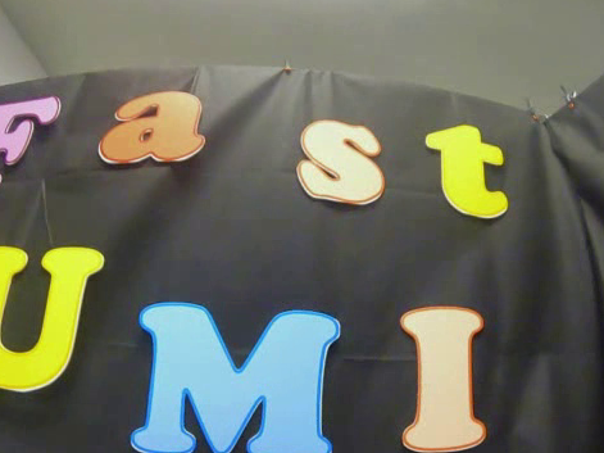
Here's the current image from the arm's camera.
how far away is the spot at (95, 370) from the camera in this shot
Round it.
Estimated at 60 centimeters.

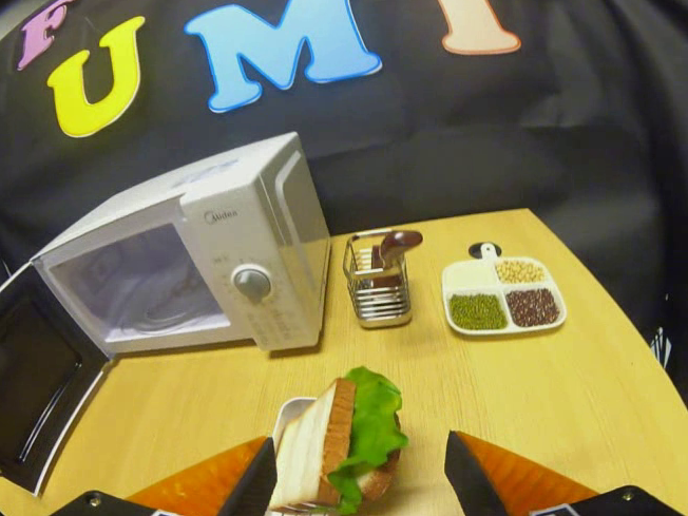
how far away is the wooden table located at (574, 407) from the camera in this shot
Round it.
Estimated at 23 centimeters.

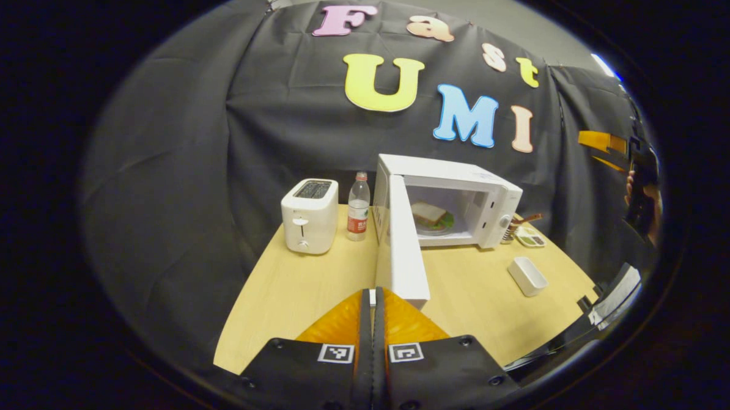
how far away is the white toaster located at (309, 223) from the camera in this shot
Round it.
Estimated at 48 centimeters.

